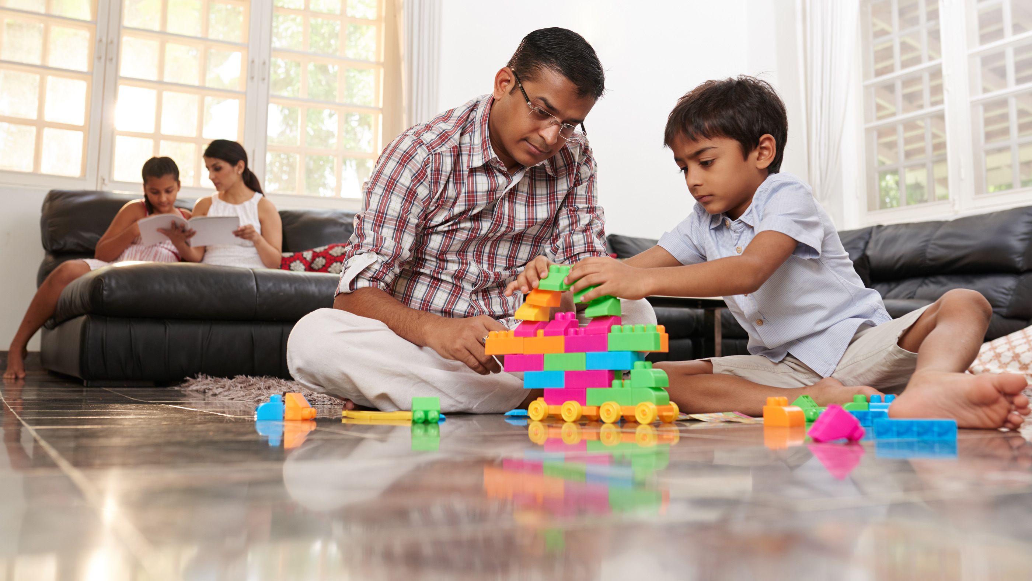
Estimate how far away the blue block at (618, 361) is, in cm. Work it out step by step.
Edge pixels: (585, 360), (643, 360)
Physical span ≈ 9.5 cm
Span in pixels = 643 − 585 = 58 px
Focal length ≈ 720 px
Depth = focal length × physical span ÷ span in pixels = 720 × 9.5 ÷ 58 = 117.9 cm
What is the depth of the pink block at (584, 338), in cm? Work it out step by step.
Edge pixels: (564, 340), (607, 339)
Physical span ≈ 7.2 cm
Span in pixels = √((607 − 564)² + (340 − 339)²) = 43 px
Depth = focal length × physical span ÷ span in pixels = 720 × 7.2 ÷ 43 = 120.6 cm
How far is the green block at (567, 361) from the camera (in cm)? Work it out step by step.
Edge pixels: (543, 362), (585, 361)
Physical span ≈ 7.1 cm
Span in pixels = √((585 − 543)² + (362 − 361)²) = 42 px
Depth = focal length × physical span ÷ span in pixels = 720 × 7.1 ÷ 42 = 121.7 cm
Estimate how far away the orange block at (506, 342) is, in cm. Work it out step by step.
Edge pixels: (484, 343), (522, 342)
Physical span ≈ 6.5 cm
Span in pixels = √((522 − 484)² + (343 − 342)²) = 38 px
Depth = focal length × physical span ÷ span in pixels = 720 × 6.5 ÷ 38 = 123.2 cm
